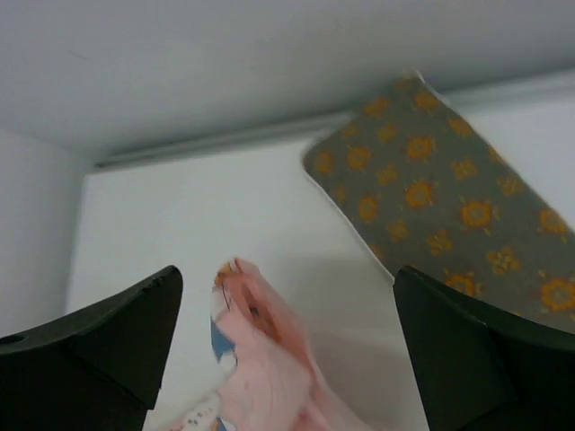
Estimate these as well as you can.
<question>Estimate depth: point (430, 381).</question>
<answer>about 0.111 m</answer>
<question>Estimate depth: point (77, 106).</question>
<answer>about 0.551 m</answer>
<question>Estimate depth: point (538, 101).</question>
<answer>about 0.365 m</answer>
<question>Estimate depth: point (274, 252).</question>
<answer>about 0.481 m</answer>
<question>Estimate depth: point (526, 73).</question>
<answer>about 0.377 m</answer>
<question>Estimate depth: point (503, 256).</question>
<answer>about 0.289 m</answer>
